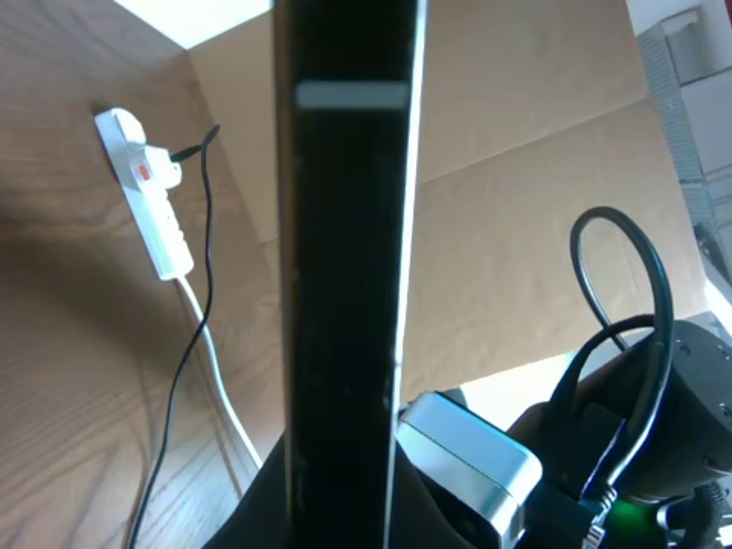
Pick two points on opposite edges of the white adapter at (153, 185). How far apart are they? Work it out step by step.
True size ≈ 20.7 cm
Endpoints: (121, 108), (190, 271)
Apparent size = √((190 − 121)² + (271 − 108)²) = 177 px
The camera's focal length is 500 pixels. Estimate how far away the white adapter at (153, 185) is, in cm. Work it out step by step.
Distance from the camera = focal length × true size / apparent size = 500 × 20.7 / 177 = 58.5 cm
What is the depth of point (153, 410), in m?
0.49
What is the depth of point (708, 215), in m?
2.67
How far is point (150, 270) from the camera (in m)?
0.57
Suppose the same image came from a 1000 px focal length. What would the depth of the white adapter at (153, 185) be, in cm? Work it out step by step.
Distance from the camera = focal length × true size / apparent size = 1000 × 20.7 / 177 = 116.9 cm
